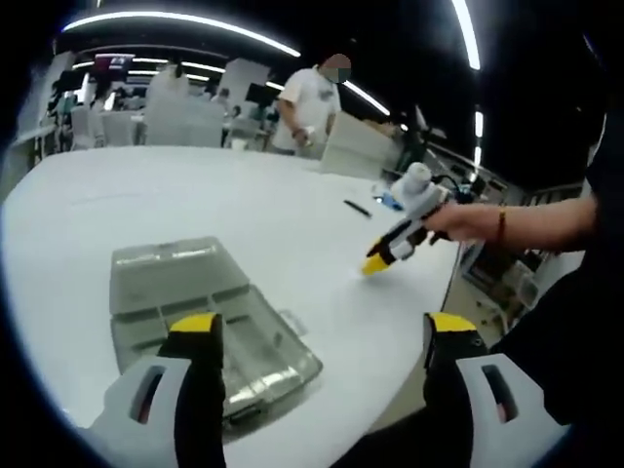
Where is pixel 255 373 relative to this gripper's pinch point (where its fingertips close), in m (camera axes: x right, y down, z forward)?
(-0.061, 0.093, 0.035)

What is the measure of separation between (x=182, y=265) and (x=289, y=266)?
6.60 inches

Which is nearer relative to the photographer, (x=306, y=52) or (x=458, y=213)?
(x=458, y=213)

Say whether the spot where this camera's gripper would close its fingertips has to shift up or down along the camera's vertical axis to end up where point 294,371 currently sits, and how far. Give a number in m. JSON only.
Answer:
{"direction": "down", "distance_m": 0.098}

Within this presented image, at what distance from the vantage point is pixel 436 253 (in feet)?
1.965

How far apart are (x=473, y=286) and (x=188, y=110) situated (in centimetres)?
351.3

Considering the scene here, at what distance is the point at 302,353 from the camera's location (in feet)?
0.522

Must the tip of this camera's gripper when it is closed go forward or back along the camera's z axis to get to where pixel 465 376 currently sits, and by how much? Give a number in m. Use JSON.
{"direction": "back", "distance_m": 0.078}

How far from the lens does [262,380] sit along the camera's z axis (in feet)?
0.507

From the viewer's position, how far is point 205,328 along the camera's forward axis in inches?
3.21

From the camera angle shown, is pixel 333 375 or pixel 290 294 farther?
pixel 290 294

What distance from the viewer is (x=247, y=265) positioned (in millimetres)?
300

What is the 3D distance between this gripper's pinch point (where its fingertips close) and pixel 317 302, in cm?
16.5

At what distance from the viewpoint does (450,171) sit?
14.320 ft

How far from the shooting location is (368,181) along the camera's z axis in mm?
1410

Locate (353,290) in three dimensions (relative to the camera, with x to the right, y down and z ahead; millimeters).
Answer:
(54, 103, 329)

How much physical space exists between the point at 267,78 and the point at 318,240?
17.131ft

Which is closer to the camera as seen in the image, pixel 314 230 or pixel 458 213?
pixel 458 213

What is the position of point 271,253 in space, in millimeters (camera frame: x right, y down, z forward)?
(-84, 44, 349)

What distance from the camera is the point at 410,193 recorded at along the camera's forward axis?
0.292 m

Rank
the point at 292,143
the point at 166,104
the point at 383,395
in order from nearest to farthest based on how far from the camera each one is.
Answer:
the point at 383,395
the point at 166,104
the point at 292,143

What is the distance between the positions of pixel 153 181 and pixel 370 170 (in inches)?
52.87

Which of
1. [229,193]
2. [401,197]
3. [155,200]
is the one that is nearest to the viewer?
[401,197]

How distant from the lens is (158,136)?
0.763m

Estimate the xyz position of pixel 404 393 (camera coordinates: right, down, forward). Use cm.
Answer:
(47.3, 94.1, 81.9)

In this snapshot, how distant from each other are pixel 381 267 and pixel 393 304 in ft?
0.224

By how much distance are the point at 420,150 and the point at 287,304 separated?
201.8cm
